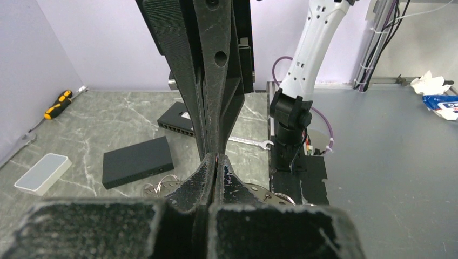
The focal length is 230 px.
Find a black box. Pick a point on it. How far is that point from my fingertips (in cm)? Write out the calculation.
Where the fingertips would meet: at (218, 158), depth: about 14.9 cm
Black box: at (139, 161), depth: about 55.4 cm
Ahead = object depth - fingertip depth = 55.4 - 14.9 = 40.5 cm
Right of the fingertips: about -20.7 cm
Down from the fingertips: about 5.5 cm
Total distance = sqrt(ahead^2 + right^2 + down^2) = sqrt(40.5^2 + (-20.7)^2 + 5.5^2) = 45.8 cm
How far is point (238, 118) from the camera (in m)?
0.687
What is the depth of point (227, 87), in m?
0.183
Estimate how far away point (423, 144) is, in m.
0.573
